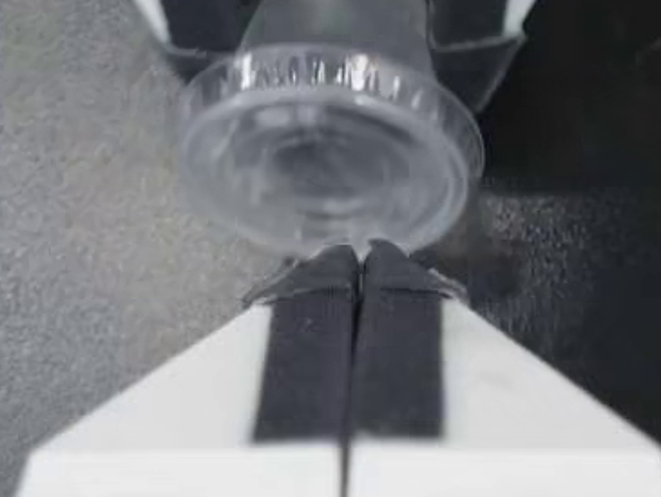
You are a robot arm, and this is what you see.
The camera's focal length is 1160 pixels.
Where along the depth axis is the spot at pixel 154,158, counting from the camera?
7.8 inches
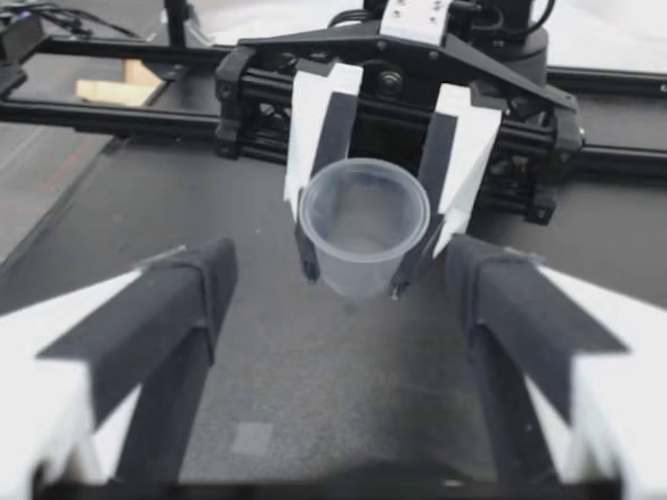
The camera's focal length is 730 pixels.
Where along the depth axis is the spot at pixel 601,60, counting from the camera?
33.0 inches
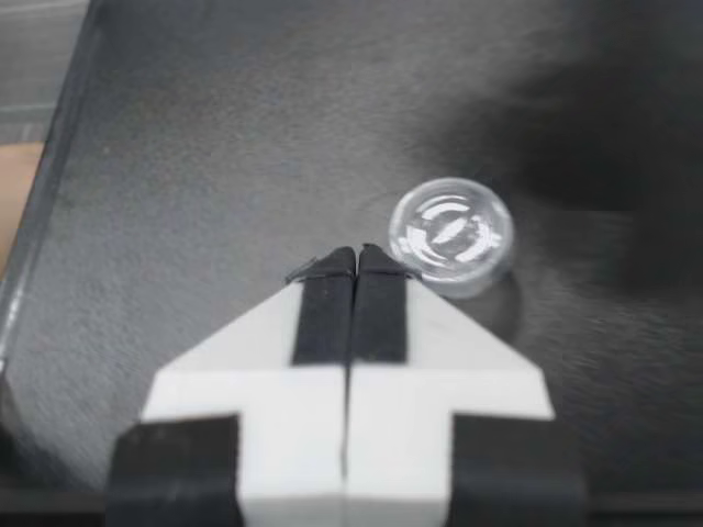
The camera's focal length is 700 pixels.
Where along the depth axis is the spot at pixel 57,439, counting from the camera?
11.3 inches
